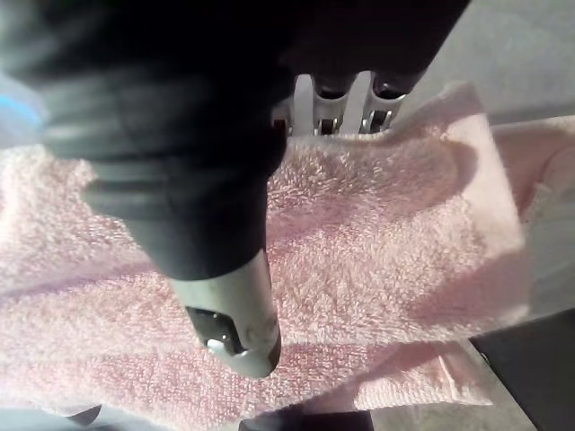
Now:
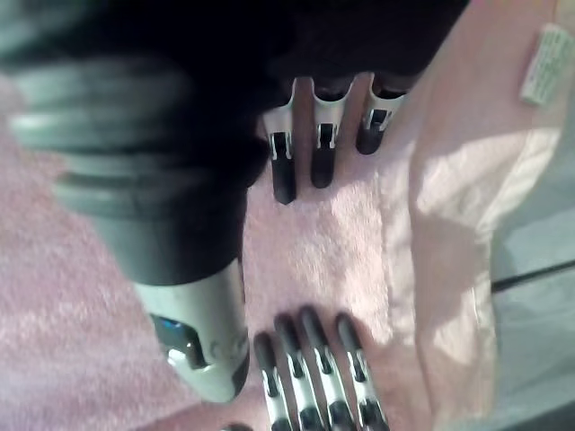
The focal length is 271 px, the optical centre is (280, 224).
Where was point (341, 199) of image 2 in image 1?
hidden
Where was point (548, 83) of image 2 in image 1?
out of view
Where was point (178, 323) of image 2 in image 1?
on the gripper
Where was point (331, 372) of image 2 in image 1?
hidden
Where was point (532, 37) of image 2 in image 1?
out of view
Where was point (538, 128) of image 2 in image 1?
out of view
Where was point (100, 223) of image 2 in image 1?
on the gripper
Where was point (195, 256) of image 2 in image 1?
on the gripper
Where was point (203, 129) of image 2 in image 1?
on the gripper
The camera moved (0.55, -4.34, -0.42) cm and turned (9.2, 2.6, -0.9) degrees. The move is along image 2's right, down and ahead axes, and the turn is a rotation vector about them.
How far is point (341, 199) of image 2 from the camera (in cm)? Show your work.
Match in image 1: hidden, so can't triangulate
Depth ≈ 16.6 cm
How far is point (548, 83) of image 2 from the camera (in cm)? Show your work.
Match in image 1: out of view, so can't triangulate
Depth ≈ 16.8 cm
